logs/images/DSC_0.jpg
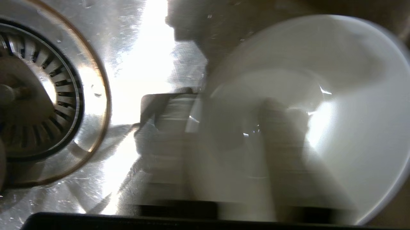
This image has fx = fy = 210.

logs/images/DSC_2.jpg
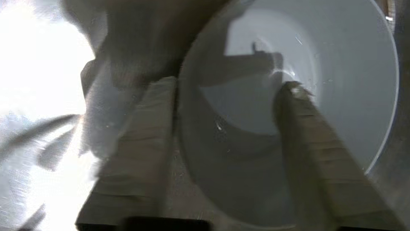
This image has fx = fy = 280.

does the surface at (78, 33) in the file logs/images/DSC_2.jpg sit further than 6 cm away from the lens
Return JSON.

{"result": true}

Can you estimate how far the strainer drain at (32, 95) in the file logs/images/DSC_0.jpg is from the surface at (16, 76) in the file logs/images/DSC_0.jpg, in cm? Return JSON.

{"result_cm": 1.5}

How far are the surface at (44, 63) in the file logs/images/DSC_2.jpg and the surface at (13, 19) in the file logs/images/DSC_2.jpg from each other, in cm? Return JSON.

{"result_cm": 2.3}

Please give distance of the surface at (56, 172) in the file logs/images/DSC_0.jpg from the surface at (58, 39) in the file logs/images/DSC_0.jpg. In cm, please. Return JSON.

{"result_cm": 8.7}

